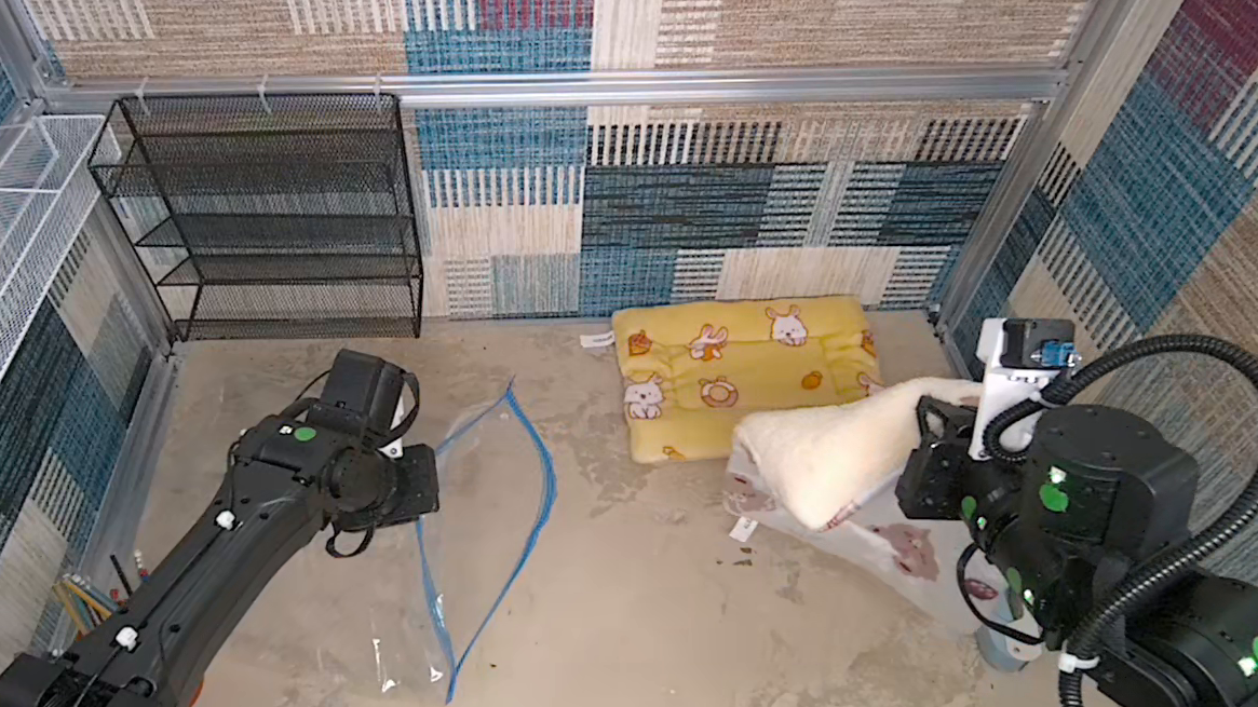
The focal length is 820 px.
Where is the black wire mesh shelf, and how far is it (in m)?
(256, 217), 1.108 m
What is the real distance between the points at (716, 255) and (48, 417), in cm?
90.2
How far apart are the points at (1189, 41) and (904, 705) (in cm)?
72.5
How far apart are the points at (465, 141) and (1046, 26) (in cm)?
67.9
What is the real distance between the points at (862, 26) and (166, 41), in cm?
77.9
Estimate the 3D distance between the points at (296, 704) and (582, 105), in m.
0.765
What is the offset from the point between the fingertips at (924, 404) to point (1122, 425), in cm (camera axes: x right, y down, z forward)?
0.5, 1.1, -20.0
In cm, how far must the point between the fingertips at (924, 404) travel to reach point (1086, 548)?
21.2
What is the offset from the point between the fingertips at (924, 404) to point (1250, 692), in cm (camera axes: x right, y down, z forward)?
3.5, 13.5, -24.2
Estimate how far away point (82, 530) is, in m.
1.047
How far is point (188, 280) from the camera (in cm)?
117.4
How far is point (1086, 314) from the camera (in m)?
0.962
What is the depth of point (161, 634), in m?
0.461
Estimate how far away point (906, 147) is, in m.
1.050
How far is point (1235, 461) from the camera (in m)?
0.761
